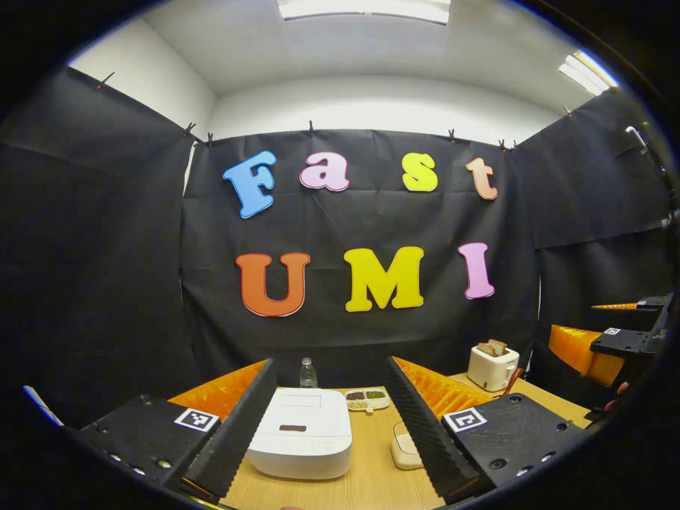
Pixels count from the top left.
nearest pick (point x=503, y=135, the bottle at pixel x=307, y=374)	The bottle at pixel x=307, y=374.
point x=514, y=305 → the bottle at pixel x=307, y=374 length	0.979 m.
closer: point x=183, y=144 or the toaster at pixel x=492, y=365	The toaster at pixel x=492, y=365.
